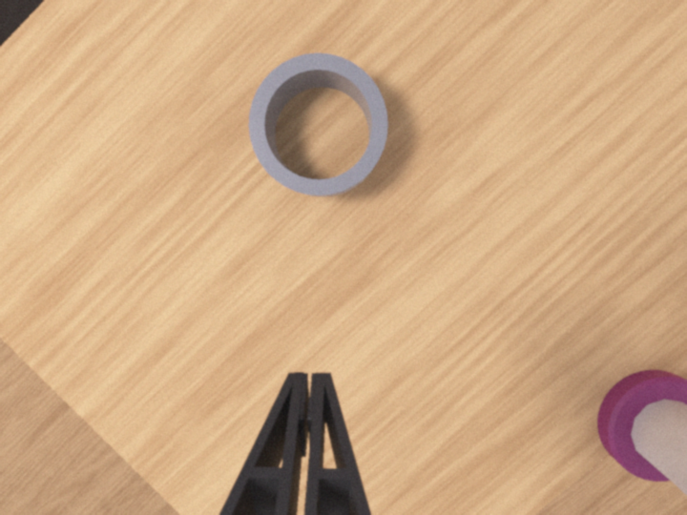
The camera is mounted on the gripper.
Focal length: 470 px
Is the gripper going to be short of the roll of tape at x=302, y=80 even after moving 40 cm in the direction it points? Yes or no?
No.
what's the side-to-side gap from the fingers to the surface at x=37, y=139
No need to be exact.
24 cm left.
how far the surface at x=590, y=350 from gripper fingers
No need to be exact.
34 cm.
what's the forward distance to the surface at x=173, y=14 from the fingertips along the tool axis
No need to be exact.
32 cm.
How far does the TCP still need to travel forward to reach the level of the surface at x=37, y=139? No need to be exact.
28 cm.
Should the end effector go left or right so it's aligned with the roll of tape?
Left.
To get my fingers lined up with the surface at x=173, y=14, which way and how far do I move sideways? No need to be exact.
13 cm left.
